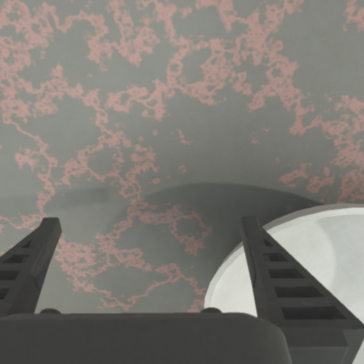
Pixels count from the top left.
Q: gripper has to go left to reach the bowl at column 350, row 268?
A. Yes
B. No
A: B
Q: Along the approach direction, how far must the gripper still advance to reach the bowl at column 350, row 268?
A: 2.5cm
